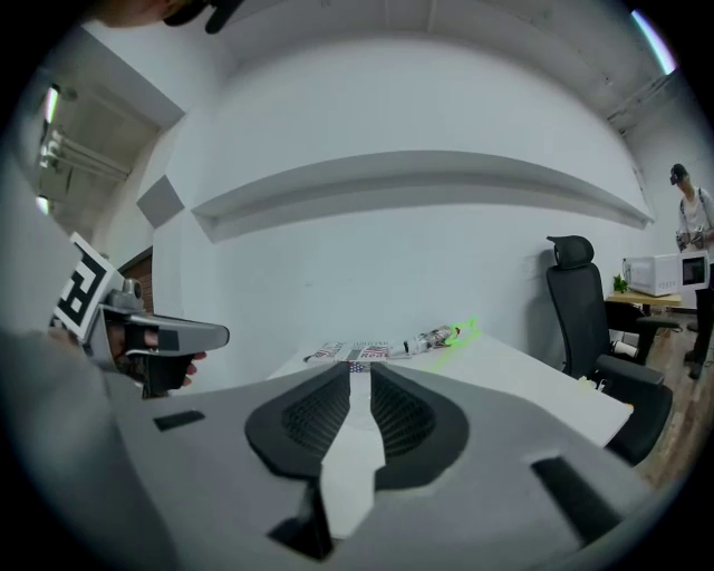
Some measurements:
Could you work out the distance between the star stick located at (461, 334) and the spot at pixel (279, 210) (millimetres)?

Around 1005 mm, point to point.

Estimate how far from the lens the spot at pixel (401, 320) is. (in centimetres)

67 cm or so.

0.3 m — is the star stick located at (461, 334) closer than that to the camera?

no

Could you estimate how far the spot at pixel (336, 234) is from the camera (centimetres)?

The camera is 71 cm from the spot at pixel (336, 234).

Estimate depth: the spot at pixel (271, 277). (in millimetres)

Close to 734 mm.

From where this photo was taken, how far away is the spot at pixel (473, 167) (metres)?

Approximately 0.60 m.

